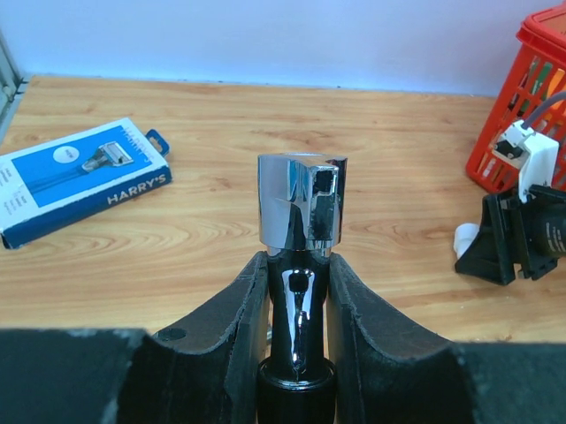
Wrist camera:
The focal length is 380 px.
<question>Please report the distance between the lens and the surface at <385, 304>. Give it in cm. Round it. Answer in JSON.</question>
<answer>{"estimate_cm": 10}</answer>
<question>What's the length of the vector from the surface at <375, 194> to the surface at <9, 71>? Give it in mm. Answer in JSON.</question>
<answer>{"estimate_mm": 608}</answer>
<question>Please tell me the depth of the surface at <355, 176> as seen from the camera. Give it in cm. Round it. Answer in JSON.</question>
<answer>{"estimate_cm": 57}</answer>
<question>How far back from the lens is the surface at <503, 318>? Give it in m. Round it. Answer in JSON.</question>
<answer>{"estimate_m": 0.44}</answer>
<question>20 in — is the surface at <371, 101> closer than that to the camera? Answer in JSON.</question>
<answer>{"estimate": false}</answer>
